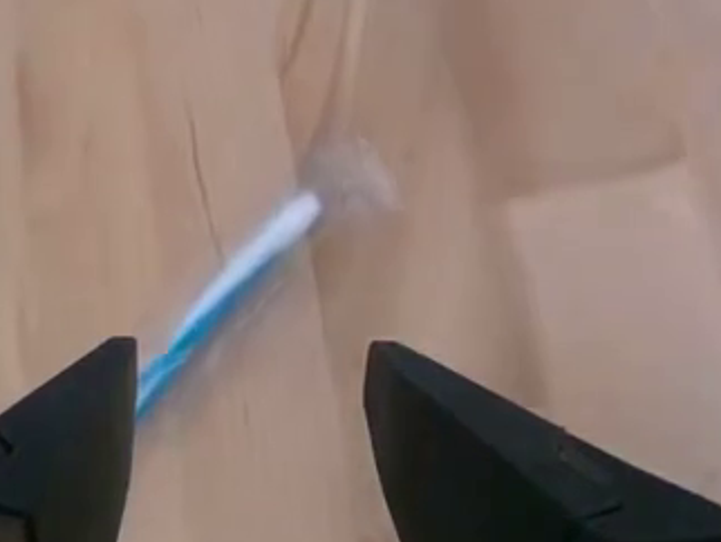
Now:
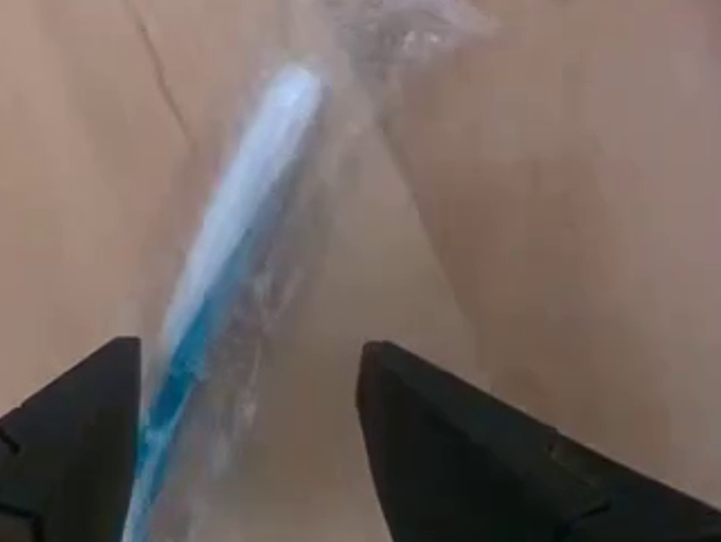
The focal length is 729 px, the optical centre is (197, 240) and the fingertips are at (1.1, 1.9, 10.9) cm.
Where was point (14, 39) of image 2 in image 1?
[119, 112]
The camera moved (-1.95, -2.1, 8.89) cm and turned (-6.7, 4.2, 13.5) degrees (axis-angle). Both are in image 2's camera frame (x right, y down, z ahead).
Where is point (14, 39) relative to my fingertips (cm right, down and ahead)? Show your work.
In image 1: (119, 112)
Lens distortion: small, but the point shifts too little to triangulate reliably
Depth by eye ≈ 13.4 cm
Right of the camera = (x − centre x) × depth ÷ focal length = (14 − 197) × 13.4 ÷ 729 = -3.4 cm
Down from the camera = (y − centre y) × depth ÷ focal length = (39 − 240) × 13.4 ÷ 729 = -3.7 cm
From the fingertips = (right, down, depth) − fingertips = (-3.4, -3.7, 13.4) − (1.1, 1.9, 10.9) = (-4.5, -5.6, 2.5) cm
If I closed now, would that point be between the fingertips? no
